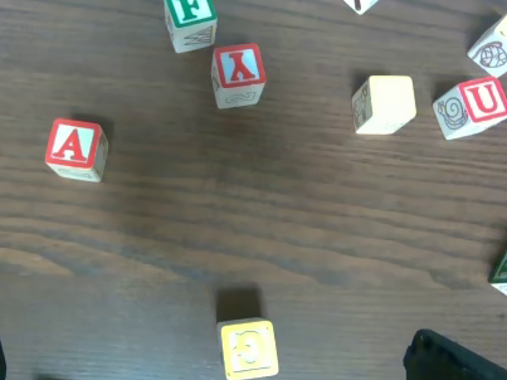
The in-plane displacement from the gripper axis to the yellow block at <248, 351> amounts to 3 centimetres right and 10 centimetres down.
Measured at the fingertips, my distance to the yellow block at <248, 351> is 15 centimetres.
